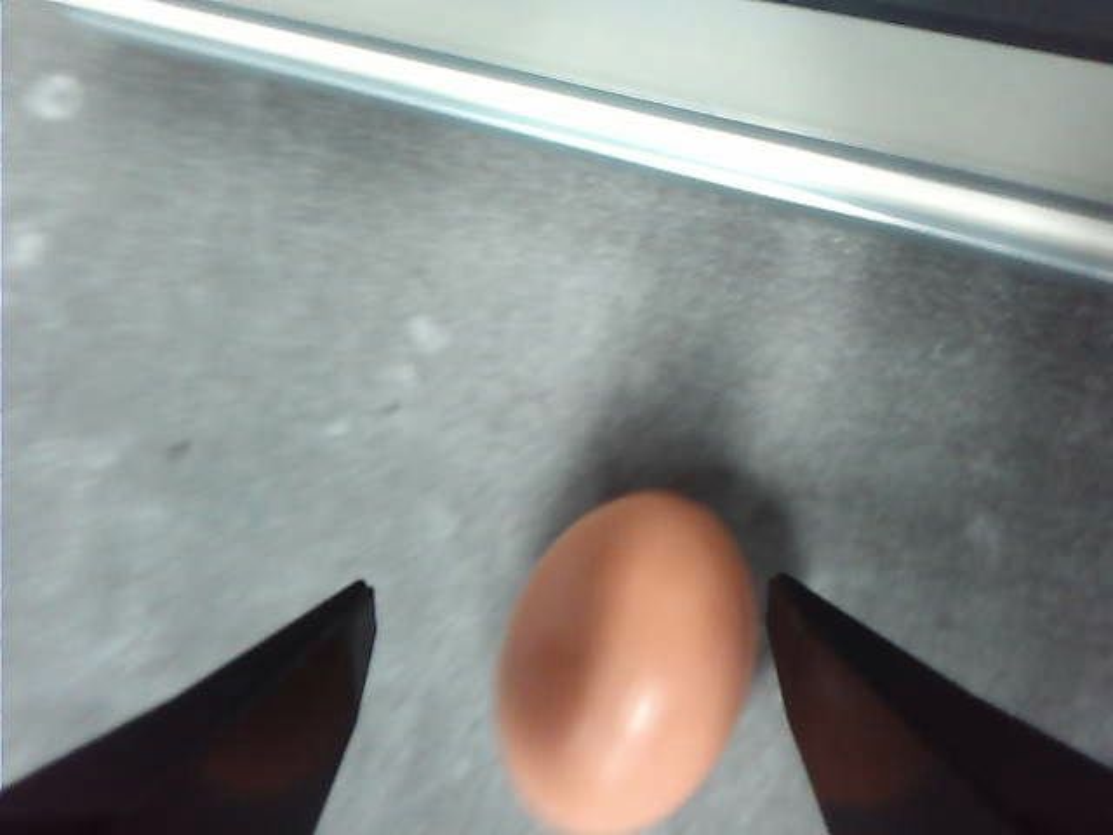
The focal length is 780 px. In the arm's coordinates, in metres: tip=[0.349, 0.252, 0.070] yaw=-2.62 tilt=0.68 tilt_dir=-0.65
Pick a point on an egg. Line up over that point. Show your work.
Egg: at (630, 658)
Spot straight below the gripper: (587, 603)
Offset right in the picture ≈ 0.007 m
Offset up in the picture ≈ -0.008 m
Picture right, in the arm's axes = (cos(yaw), sin(yaw)) = (cos(-2.62), sin(-2.62)) = (-0.867, -0.498)
Picture up, in the arm's axes = (-sin(yaw), cos(yaw)) = (0.498, -0.867)
Move = offset right × picture right + offset up × picture up = 0.007 × (-0.867, -0.498) + (-0.008) × (0.498, -0.867) = (-0.010, 0.003) m
Target = tip + move = (0.349, 0.252) + (-0.010, 0.003) = (0.339, 0.255) m
Distance to move = √((-0.010)² + 0.003²) = 0.010 m
Lined up before the move (within 0.02 m)? 0.010 < 0.02, so yes
